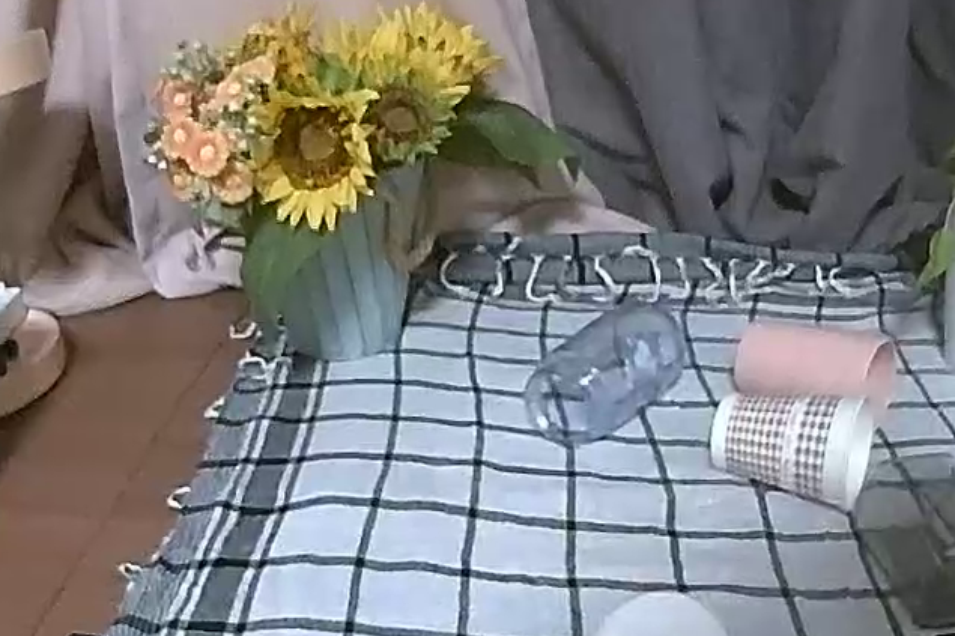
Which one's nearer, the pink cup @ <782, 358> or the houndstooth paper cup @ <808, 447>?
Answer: the houndstooth paper cup
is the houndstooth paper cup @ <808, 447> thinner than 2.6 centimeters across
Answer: no
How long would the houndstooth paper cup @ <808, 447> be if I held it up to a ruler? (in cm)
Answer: ~10.0 centimeters
